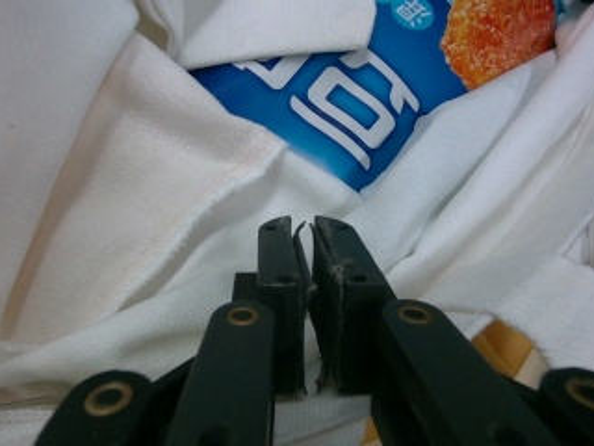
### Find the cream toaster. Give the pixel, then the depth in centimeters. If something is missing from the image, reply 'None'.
None

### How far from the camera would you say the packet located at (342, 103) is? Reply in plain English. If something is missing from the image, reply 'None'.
The camera sees the packet located at (342, 103) at a depth of 15 cm.

